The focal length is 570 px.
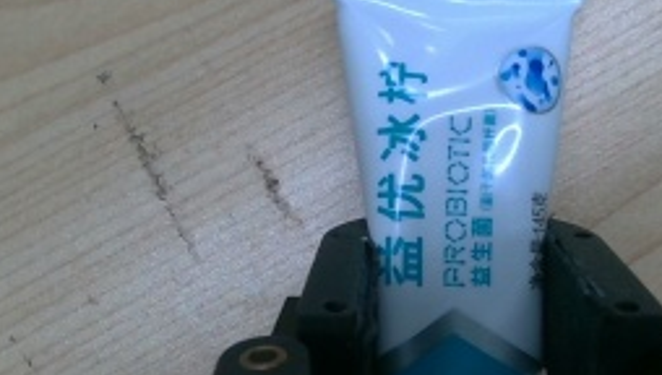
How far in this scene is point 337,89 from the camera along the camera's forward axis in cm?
11.8

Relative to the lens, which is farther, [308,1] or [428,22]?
[308,1]

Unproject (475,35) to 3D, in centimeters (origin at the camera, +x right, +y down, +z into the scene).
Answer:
(2.2, -2.3, 8.5)

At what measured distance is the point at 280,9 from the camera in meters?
0.12

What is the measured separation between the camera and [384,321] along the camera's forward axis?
0.09 metres

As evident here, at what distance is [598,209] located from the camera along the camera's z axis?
0.11 metres

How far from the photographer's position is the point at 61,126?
12.6 cm

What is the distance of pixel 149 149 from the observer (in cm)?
12.3

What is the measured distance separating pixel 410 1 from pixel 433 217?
0.03 m

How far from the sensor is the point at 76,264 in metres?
0.12

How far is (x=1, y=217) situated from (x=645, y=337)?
12.5 cm

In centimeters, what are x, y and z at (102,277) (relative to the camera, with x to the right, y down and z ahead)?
(-4.7, 1.9, 12.2)

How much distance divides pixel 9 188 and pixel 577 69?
120 mm

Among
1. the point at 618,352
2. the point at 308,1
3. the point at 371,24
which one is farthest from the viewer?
the point at 308,1

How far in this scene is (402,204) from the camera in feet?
0.28

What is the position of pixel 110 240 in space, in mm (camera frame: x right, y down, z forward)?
(-45, 11, 123)

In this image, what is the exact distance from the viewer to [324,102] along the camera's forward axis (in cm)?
11.8

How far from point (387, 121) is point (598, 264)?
0.123ft

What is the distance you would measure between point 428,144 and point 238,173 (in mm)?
48

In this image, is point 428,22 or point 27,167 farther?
point 27,167

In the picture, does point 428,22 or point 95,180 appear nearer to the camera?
point 428,22

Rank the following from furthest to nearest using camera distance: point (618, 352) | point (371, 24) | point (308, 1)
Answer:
point (308, 1) > point (371, 24) > point (618, 352)

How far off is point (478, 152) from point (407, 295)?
2.4cm
